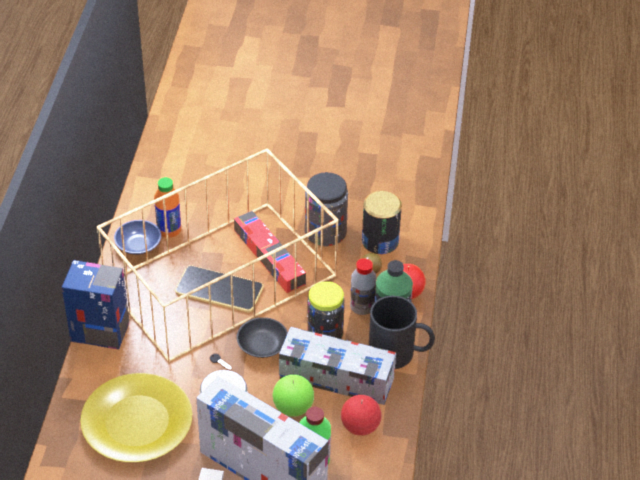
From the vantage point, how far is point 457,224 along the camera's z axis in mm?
4134

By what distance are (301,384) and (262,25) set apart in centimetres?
111.4

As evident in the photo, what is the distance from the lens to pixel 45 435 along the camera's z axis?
256.6 cm

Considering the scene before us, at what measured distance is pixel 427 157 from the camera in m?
3.082

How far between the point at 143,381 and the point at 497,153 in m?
1.972

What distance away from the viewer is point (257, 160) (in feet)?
10.063

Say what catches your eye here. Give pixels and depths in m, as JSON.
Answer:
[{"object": "jar", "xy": [326, 310], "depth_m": 2.642}, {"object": "bottle", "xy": [363, 287], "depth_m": 2.717}]

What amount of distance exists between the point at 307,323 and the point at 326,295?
0.085 metres

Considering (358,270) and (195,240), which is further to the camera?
(195,240)

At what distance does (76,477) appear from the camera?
2.505 meters

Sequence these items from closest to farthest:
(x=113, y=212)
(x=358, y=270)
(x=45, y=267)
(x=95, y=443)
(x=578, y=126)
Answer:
1. (x=95, y=443)
2. (x=358, y=270)
3. (x=45, y=267)
4. (x=113, y=212)
5. (x=578, y=126)

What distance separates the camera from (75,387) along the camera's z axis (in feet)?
8.665

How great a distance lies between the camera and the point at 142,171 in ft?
9.969

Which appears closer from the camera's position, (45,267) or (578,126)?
(45,267)

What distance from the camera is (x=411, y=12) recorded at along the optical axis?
343.0cm

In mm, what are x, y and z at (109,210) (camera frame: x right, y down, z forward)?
(-521, -73, 3621)

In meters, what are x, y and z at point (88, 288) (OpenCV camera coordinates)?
(-0.412, 0.086, 2.605)

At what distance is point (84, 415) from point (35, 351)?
558mm
